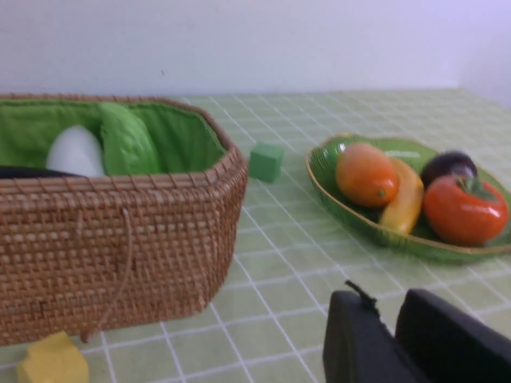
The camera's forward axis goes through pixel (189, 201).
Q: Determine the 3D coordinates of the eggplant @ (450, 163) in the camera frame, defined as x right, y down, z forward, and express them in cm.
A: [30.5, -4.4, 57.9]
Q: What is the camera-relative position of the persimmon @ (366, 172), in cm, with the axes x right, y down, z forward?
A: [19.5, -3.2, 54.5]
